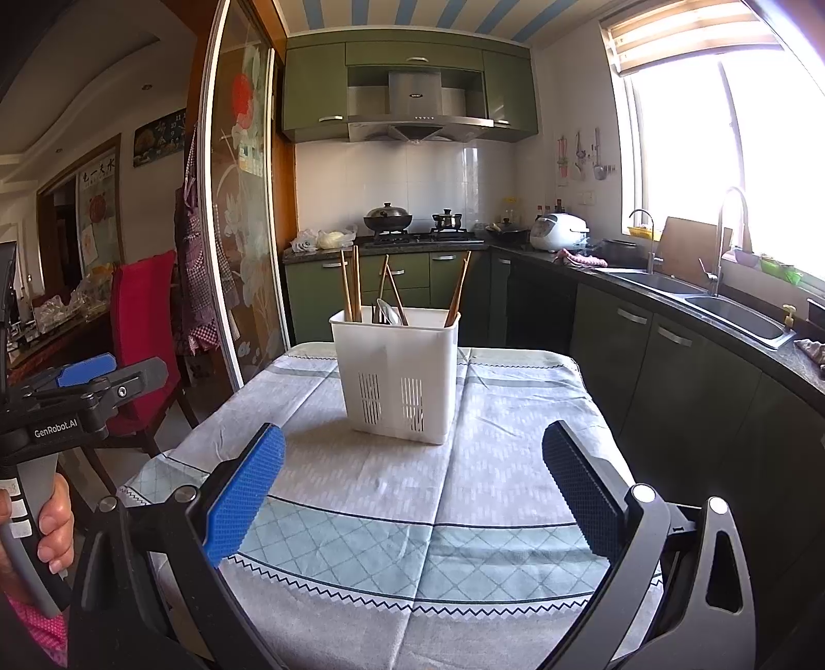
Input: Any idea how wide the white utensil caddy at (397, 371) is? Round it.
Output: Looks like 14cm.
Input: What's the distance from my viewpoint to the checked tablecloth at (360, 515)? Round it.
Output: 28cm from the camera.
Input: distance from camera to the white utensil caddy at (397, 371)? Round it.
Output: 35cm, roughly.
